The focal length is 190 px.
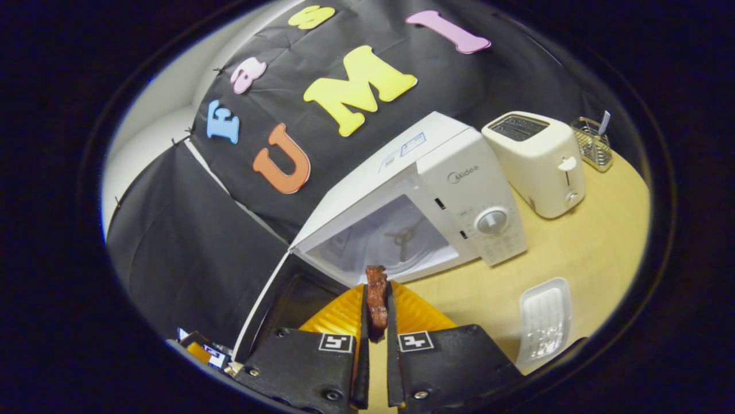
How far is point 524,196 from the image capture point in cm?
29.0

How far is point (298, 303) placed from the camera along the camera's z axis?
0.29m

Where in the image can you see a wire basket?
[591,143]

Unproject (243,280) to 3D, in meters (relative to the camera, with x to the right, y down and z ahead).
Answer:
(-0.651, 0.402, 0.706)

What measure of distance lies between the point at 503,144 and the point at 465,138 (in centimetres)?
19.8

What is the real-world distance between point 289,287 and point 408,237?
0.965 ft

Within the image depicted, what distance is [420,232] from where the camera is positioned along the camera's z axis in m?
0.41

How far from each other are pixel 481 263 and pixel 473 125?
0.49 m

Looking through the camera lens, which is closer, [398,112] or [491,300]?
[491,300]

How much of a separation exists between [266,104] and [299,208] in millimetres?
607

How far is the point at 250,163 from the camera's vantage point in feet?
2.56

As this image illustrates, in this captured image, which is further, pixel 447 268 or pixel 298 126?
pixel 298 126

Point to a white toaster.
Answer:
(537, 161)

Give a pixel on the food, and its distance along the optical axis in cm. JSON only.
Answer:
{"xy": [376, 296], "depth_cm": 10.8}

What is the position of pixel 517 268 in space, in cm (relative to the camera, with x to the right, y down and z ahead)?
(25.2, 11.2, 22.2)

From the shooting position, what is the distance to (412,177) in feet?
0.67

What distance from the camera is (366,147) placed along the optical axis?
2.088 ft

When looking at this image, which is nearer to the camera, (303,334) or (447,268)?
(303,334)

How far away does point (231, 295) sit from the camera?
2.295ft

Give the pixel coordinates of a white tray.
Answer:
[543, 319]

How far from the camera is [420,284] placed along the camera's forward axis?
15.02 inches
